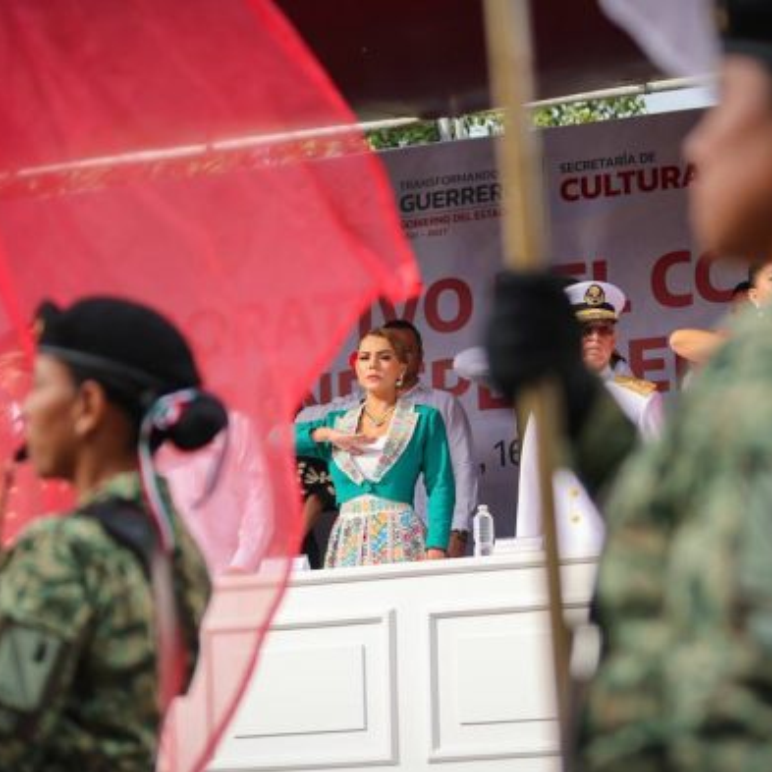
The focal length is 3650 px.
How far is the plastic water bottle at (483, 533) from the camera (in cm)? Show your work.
Edges: (482, 504), (484, 556)
Real size ≈ 20.5 cm
Size in the image = √((484 − 482)² + (556 − 504)²) = 52 px
Distance from the camera = focal length × real size ÷ size in the image = 3650 × 20.5 ÷ 52 = 1438.9 cm
